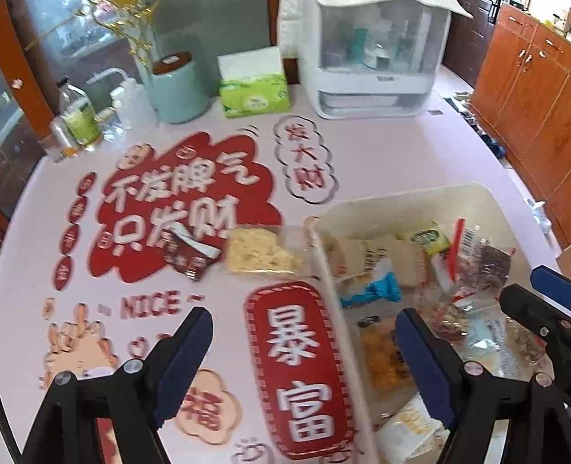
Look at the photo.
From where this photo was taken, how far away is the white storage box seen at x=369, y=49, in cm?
37.4 centimeters
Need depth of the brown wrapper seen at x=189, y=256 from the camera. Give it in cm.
35.1 centimeters
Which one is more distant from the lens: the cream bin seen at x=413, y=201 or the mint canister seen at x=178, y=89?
the mint canister
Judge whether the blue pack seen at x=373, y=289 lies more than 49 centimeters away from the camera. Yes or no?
no
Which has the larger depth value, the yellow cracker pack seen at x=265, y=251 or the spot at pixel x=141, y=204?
the spot at pixel x=141, y=204
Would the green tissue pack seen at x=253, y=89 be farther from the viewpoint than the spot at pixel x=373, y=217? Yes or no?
yes
